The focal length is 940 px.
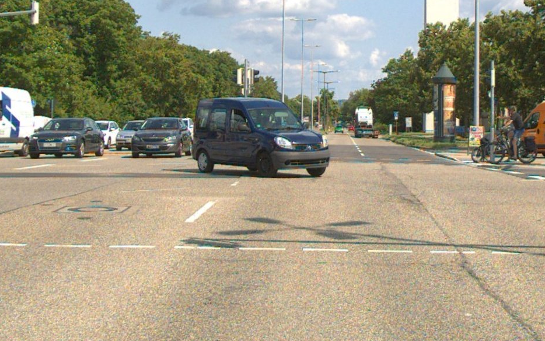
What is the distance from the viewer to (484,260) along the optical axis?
31.5 feet

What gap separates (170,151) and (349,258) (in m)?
25.2

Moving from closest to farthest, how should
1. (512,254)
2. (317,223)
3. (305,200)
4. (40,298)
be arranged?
(40,298) < (512,254) < (317,223) < (305,200)

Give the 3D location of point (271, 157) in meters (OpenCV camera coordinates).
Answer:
(-0.02, -0.27, 21.22)

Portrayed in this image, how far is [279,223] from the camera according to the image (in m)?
12.5

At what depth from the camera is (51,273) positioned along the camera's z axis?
8795 mm

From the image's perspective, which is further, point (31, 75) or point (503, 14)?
point (31, 75)

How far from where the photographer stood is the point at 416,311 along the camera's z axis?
23.9 ft

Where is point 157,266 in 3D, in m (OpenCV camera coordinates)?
(-1.09, 0.86, 9.15)

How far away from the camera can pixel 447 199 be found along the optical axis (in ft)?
51.7

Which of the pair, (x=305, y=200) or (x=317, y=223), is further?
(x=305, y=200)

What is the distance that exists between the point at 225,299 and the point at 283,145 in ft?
45.5

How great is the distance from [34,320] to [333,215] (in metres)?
7.07

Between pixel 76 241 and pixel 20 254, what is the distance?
114cm

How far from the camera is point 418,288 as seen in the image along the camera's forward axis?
818 cm

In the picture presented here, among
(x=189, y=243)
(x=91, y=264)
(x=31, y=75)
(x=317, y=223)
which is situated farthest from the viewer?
(x=31, y=75)

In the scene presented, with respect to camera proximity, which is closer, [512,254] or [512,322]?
[512,322]

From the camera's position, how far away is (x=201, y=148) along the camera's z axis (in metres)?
23.4

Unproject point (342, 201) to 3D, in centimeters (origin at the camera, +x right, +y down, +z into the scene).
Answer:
(116, 48, 1561)

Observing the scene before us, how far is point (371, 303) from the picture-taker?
25.0 feet

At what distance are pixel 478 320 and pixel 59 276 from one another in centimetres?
377

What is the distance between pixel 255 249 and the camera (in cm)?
1036

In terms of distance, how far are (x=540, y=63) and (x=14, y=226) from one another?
47144mm
